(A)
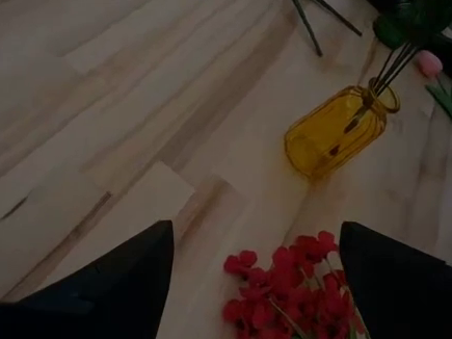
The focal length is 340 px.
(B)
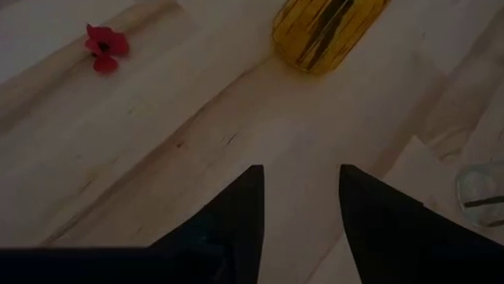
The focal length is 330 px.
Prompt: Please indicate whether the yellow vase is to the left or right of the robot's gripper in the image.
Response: Right.

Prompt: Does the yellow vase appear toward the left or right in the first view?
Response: Right.

